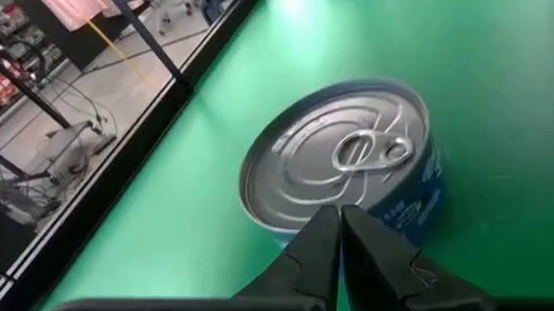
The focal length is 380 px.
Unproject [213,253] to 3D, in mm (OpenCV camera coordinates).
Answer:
(-32, 51, 197)

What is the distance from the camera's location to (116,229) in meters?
0.262

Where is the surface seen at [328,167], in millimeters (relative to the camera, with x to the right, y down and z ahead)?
(21, 5, 150)

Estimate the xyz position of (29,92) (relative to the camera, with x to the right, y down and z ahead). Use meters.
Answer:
(-1.808, -0.466, 2.880)

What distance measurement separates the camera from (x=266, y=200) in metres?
0.153

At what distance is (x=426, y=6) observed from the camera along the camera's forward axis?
260 mm

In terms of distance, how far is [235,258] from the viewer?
18.6cm

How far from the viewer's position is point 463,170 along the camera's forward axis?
0.499 ft

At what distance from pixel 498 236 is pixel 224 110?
22.4 centimetres

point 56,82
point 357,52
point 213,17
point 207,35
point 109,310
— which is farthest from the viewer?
point 56,82

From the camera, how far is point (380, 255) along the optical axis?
0.234 feet

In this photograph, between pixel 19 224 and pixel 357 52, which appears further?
pixel 19 224

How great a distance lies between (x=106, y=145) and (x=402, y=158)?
2.862 metres

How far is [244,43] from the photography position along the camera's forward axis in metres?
0.390

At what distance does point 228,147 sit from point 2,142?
4131 mm

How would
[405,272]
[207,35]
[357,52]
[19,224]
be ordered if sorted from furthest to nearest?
1. [19,224]
2. [207,35]
3. [357,52]
4. [405,272]

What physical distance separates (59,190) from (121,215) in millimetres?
2658

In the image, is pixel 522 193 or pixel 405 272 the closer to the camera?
pixel 405 272

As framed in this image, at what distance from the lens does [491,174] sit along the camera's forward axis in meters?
0.144

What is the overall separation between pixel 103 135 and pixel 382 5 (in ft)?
9.411

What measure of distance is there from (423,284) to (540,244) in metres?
0.086

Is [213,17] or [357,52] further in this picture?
[213,17]

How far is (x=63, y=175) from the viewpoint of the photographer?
270.1 cm
